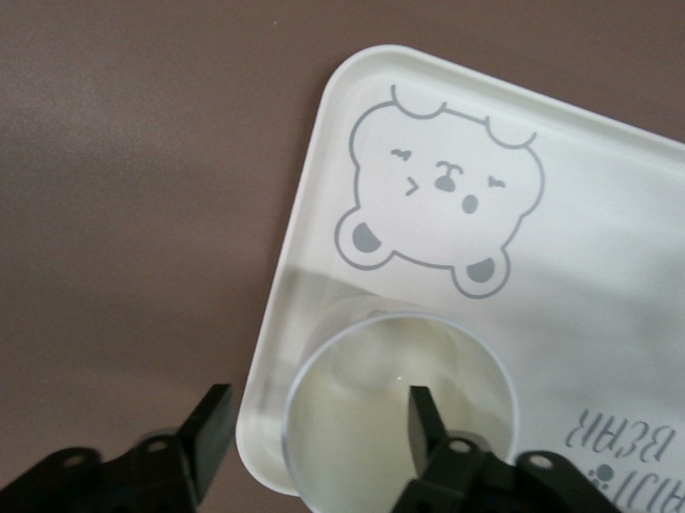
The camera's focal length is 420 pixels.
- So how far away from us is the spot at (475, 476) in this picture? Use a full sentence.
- The depth of the spot at (475, 476) is 4.0 inches.
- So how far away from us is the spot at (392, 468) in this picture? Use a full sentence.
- The depth of the spot at (392, 468) is 6.1 inches.
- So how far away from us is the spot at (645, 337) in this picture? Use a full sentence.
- The depth of the spot at (645, 337) is 9.0 inches.
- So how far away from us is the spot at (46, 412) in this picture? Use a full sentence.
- The depth of the spot at (46, 412) is 7.9 inches.
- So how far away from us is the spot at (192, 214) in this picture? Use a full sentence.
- The depth of the spot at (192, 214) is 7.8 inches.
